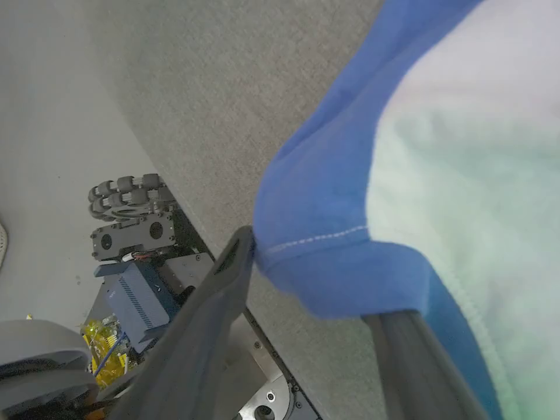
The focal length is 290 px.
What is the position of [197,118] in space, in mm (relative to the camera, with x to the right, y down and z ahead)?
(-40, -45, 142)

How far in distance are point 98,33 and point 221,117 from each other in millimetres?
118

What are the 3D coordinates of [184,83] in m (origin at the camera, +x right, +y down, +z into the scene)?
(-0.047, -0.063, 0.144)

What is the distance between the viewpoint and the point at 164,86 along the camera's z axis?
5.94 inches

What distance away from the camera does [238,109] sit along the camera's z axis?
5.13 inches

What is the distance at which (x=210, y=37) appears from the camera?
0.13 meters

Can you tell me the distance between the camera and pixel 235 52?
127mm

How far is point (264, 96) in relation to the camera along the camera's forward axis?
12.3 cm

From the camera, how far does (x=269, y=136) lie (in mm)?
124

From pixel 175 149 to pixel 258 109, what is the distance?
5.4cm

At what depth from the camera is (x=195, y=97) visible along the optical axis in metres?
0.14

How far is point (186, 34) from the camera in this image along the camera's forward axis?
139 millimetres

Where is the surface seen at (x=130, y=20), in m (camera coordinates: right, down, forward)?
(-0.084, -0.108, 0.161)

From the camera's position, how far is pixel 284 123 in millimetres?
120
